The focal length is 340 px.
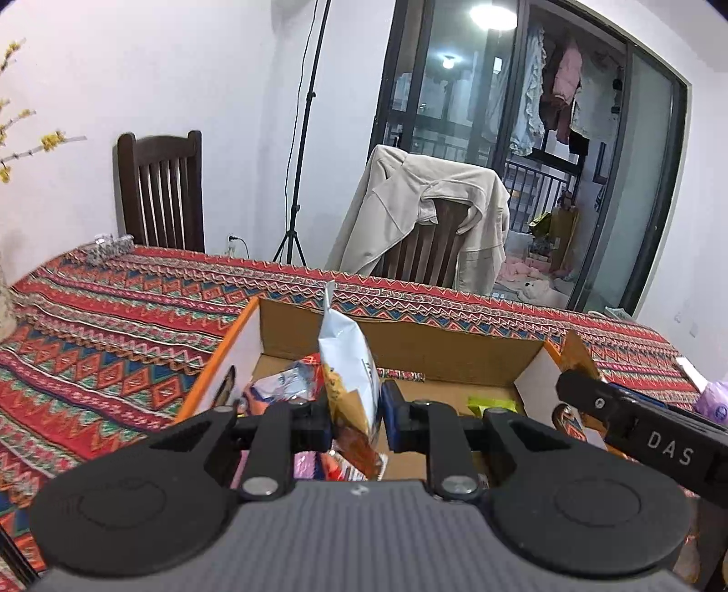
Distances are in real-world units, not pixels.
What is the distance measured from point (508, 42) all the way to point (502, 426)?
229.3cm

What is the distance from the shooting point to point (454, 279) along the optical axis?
3.826ft

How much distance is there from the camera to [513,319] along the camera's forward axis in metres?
0.558

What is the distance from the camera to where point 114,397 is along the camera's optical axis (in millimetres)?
254

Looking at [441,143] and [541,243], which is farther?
[541,243]

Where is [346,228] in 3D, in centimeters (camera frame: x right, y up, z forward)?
(-5.2, 26.0, 116.0)

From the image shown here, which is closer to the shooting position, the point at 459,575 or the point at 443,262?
the point at 459,575

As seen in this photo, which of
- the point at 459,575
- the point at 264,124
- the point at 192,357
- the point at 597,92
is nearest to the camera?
the point at 459,575

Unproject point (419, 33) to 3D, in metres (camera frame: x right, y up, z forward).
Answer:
(0.330, 1.532, 1.461)

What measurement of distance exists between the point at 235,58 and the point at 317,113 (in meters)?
0.551

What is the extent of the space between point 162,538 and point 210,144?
132.2 centimetres

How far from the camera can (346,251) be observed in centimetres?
114.5

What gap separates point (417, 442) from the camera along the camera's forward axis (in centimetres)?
9.4

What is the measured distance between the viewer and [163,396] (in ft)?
0.909

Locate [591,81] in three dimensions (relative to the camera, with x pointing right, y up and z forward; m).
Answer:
(1.979, 1.905, 1.938)

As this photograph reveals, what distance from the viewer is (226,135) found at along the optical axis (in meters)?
1.185

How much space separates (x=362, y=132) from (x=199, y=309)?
1.541 m

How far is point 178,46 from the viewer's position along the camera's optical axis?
65.5 cm

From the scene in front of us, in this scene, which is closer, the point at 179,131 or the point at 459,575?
the point at 459,575

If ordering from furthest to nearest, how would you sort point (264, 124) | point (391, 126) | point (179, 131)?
1. point (391, 126)
2. point (264, 124)
3. point (179, 131)

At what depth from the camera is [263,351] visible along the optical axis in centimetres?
36.3

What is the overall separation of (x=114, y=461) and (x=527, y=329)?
58.3 centimetres

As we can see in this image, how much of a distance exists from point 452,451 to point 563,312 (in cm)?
69.4
